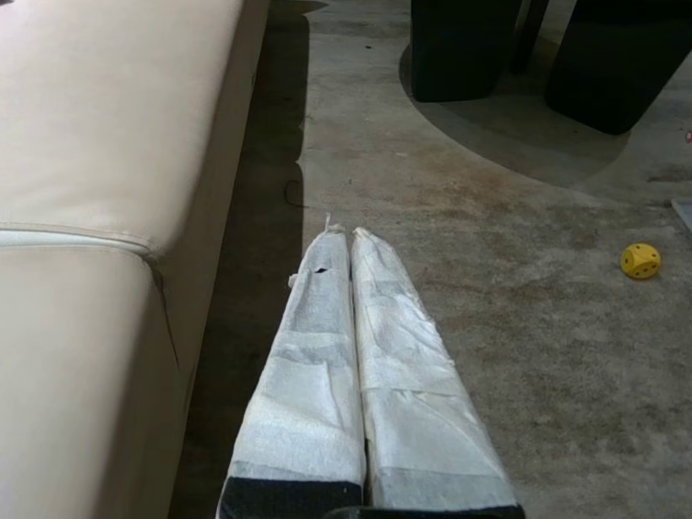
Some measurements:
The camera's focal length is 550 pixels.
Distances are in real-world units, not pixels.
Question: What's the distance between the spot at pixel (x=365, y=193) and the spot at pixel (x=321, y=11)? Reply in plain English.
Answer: About 1059 mm.

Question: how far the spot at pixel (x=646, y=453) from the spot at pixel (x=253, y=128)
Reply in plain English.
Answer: Roughly 1075 mm in a straight line.

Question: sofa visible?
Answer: Yes.

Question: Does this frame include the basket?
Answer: No.

